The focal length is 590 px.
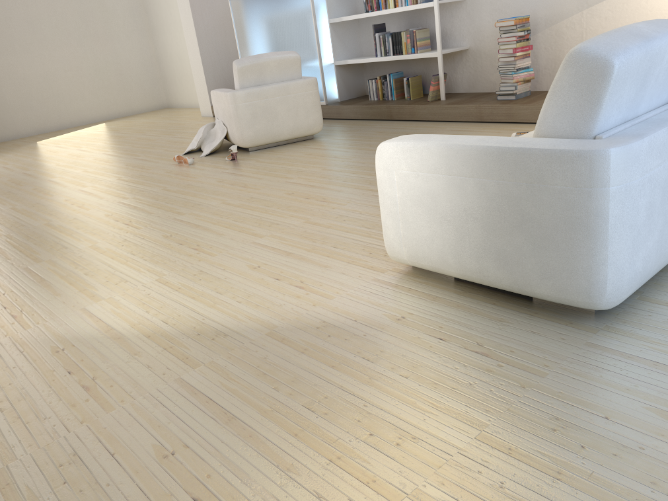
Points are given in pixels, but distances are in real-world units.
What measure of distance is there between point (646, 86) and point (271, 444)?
1558 mm

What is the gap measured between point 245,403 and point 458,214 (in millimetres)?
945

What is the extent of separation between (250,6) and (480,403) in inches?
273

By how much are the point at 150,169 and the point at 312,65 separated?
8.09 ft

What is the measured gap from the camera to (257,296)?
2406 millimetres

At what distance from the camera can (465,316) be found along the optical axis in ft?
6.59

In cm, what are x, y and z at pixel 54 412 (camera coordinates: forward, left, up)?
(180, 86, -50)

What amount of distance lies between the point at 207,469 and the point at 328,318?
2.60 ft

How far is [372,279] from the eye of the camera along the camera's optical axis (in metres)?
2.41

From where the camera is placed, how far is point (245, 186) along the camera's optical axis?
4274mm

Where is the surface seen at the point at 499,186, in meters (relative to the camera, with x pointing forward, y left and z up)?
(1.86, -0.53, 0.20)

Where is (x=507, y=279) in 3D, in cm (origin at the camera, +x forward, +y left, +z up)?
(196, -58, -10)

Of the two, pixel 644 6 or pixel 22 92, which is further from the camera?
pixel 22 92

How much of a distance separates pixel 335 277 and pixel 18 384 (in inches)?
48.5

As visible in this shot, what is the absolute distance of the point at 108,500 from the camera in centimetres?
141

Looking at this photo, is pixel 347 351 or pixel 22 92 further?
pixel 22 92

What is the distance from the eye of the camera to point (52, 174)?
595cm

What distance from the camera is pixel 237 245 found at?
3051 millimetres

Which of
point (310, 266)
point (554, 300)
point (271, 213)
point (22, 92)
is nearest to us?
point (554, 300)

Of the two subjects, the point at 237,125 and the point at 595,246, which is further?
the point at 237,125

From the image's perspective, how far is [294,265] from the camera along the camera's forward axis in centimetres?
268

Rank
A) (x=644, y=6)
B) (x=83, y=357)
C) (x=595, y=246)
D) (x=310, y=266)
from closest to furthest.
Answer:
(x=595, y=246) → (x=83, y=357) → (x=310, y=266) → (x=644, y=6)

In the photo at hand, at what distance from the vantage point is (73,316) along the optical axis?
8.13 ft
